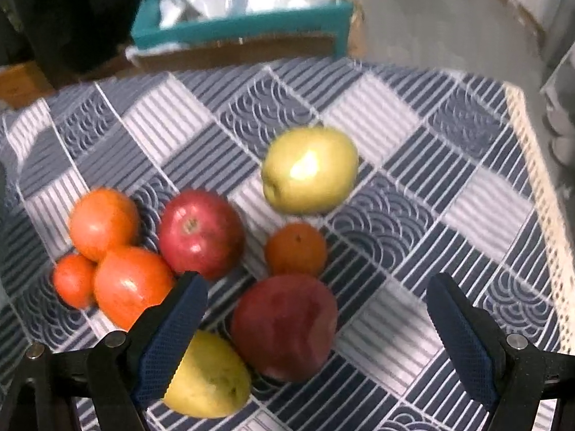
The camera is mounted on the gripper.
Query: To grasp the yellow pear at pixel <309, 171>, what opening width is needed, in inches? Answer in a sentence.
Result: Width-wise, the yellow pear at pixel <309, 171> comes in at 2.8 inches.
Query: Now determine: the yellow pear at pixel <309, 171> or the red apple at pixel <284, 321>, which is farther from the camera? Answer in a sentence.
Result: Checking the yellow pear at pixel <309, 171> against the red apple at pixel <284, 321>, the farther from the camera turns out to be the yellow pear.
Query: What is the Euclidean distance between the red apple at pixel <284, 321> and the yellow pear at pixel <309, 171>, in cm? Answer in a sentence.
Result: The 3D distance between the red apple at pixel <284, 321> and the yellow pear at pixel <309, 171> comes to 10.5 centimetres.
